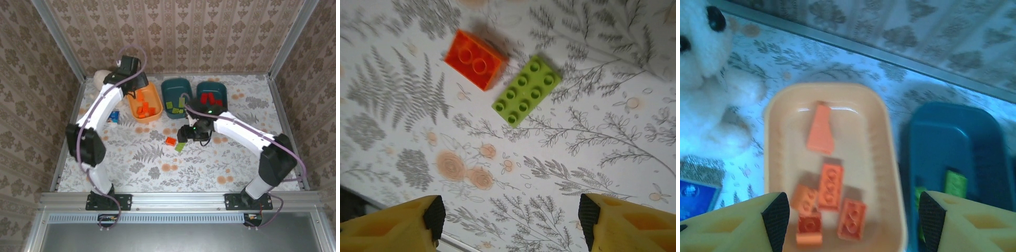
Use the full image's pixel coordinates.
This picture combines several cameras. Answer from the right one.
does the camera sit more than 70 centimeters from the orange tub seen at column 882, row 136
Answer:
nope
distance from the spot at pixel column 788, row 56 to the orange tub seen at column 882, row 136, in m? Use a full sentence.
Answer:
The spot at pixel column 788, row 56 and the orange tub seen at column 882, row 136 sit about 0.213 meters from each other.
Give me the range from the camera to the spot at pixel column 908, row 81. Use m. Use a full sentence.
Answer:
The camera is separated from the spot at pixel column 908, row 81 by 0.392 meters.
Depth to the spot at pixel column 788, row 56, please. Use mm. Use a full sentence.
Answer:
Seen from the camera, the spot at pixel column 788, row 56 lies at a depth of 353 millimeters.
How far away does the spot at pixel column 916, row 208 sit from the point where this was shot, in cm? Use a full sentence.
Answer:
The spot at pixel column 916, row 208 lies at roughly 30.1 centimeters from the camera.
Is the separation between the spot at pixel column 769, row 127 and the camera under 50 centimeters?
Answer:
yep
